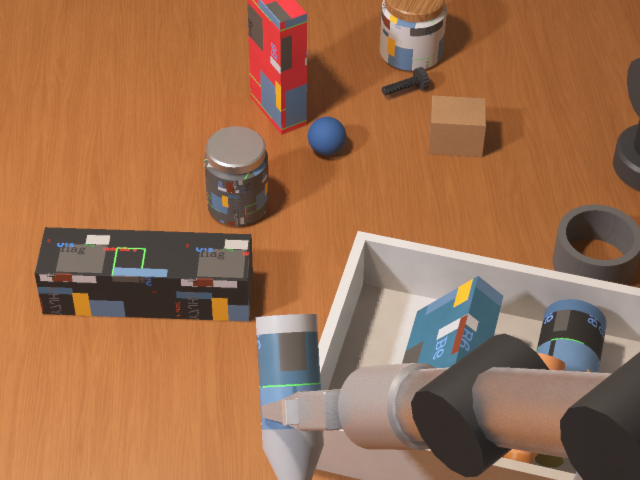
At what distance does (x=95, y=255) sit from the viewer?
1.56 m

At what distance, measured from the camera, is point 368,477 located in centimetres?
144.4

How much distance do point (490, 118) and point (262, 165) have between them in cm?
33.7

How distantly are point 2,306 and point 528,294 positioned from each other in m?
0.57

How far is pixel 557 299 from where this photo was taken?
155.7 centimetres

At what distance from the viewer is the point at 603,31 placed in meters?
1.93

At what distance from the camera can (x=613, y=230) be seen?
65.14 inches

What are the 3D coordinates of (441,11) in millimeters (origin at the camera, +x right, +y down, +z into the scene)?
(152, -287, 1824)

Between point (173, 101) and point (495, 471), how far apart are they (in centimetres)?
69.3

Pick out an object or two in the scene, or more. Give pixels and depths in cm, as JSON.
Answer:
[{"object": "ball", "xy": [327, 136], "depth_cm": 173.2}]

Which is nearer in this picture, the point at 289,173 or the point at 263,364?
the point at 263,364

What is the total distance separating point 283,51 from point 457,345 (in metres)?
0.45

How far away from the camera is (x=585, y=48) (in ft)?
6.26

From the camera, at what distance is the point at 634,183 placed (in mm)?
1722

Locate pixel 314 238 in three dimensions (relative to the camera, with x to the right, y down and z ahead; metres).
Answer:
(-0.006, -0.002, 1.673)

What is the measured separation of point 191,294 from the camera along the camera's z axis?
1.56 meters

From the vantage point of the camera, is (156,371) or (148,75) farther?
(148,75)

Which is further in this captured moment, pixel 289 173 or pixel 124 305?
pixel 289 173
